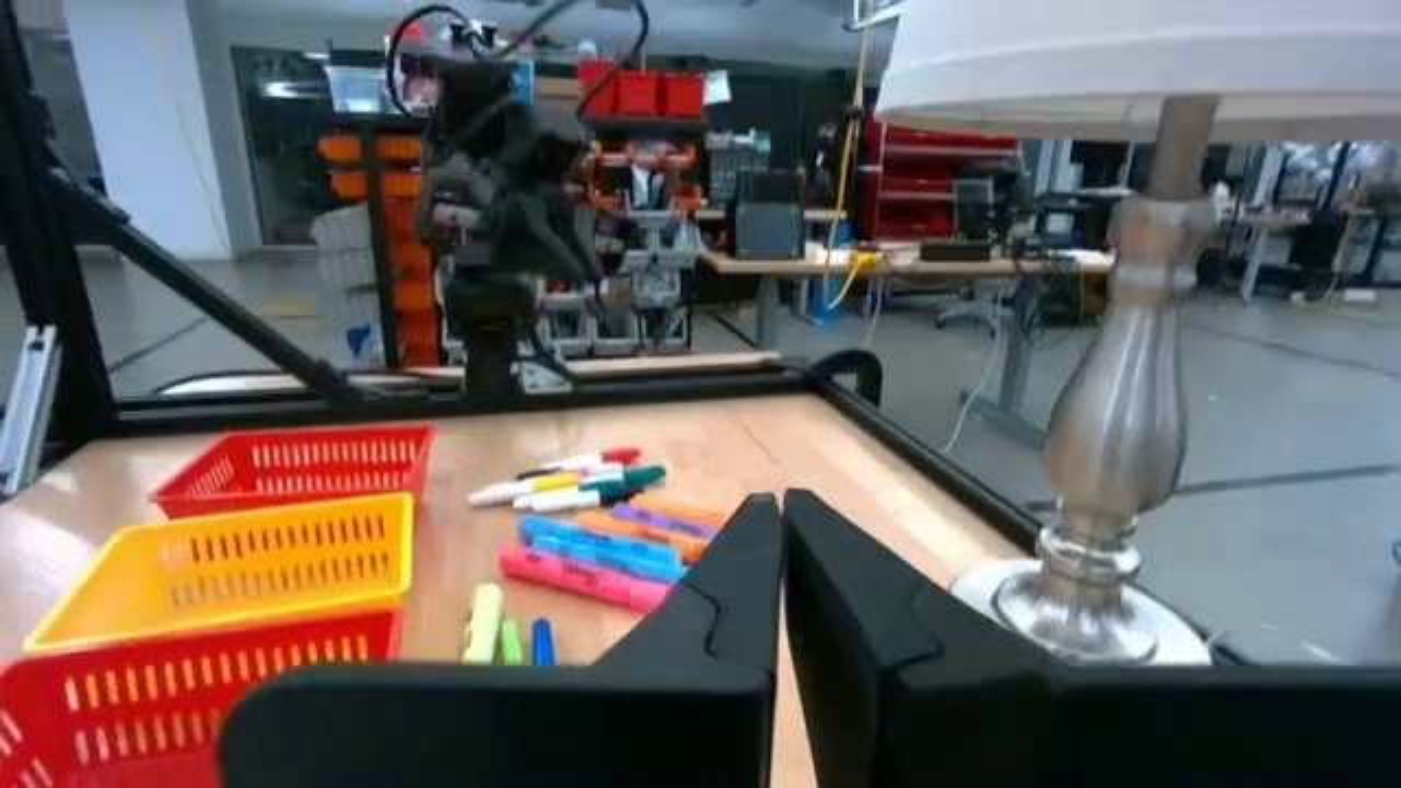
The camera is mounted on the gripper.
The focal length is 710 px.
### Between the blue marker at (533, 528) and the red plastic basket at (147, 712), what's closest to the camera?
The red plastic basket sits closer.

